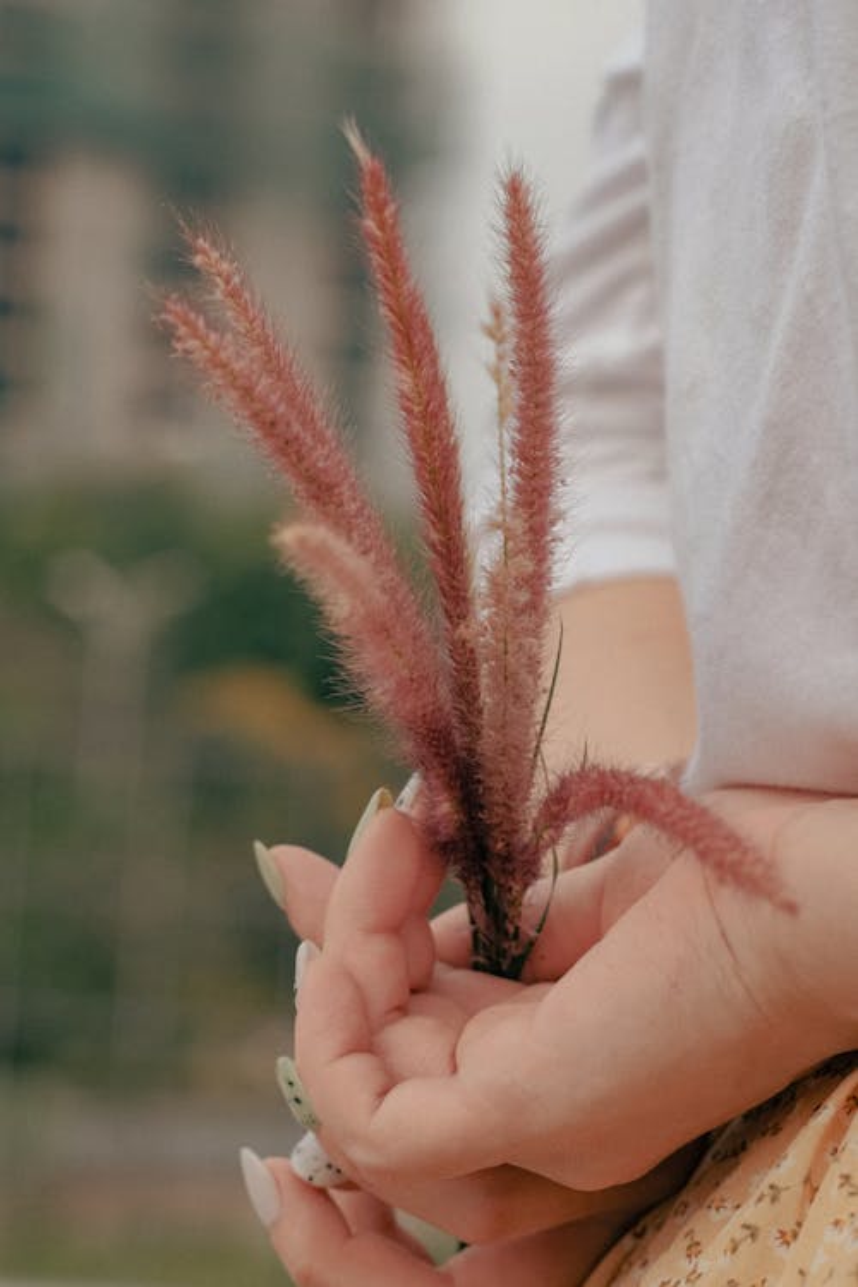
How long is the bouquet of dried grass, measured along its longest visible side?
[1] 795 millimetres [2] 200 millimetres [3] 502 millimetres [4] 317 millimetres
[2] 200 millimetres
How far back from the lens is the bouquet of dried grass?
[1] 378 millimetres [2] 714 millimetres [3] 1348 millimetres
[2] 714 millimetres
